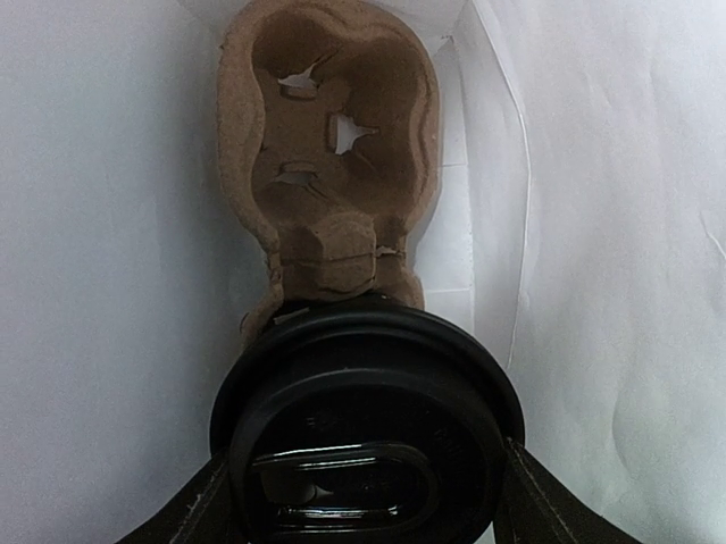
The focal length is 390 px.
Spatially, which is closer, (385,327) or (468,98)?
(385,327)

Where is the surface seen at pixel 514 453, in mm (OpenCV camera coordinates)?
(37, 45, 83)

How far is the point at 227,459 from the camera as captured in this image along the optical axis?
0.272 feet

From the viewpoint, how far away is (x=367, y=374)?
0.241 ft

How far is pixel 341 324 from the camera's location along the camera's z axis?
0.278ft

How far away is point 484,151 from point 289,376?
157mm

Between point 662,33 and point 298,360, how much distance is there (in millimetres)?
290

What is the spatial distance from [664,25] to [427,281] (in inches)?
9.47

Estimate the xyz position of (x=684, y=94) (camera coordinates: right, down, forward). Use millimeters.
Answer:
(213, -117, 176)

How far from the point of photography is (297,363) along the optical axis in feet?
0.260

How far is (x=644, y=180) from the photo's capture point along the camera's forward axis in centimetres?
18.7

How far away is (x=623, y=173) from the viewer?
186 mm

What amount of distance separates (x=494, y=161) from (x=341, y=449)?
0.161 m

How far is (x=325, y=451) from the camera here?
76 millimetres

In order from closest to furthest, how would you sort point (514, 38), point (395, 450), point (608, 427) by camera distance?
point (395, 450) < point (514, 38) < point (608, 427)

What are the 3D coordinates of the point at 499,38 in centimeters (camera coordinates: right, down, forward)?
(7.3, -12.5, 17.2)

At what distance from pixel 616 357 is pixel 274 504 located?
21.6cm

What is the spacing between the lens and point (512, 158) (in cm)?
18.6

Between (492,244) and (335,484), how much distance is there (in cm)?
15.1

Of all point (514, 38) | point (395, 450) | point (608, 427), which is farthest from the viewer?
point (608, 427)

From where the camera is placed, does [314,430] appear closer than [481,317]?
Yes

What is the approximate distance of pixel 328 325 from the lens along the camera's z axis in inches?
3.34
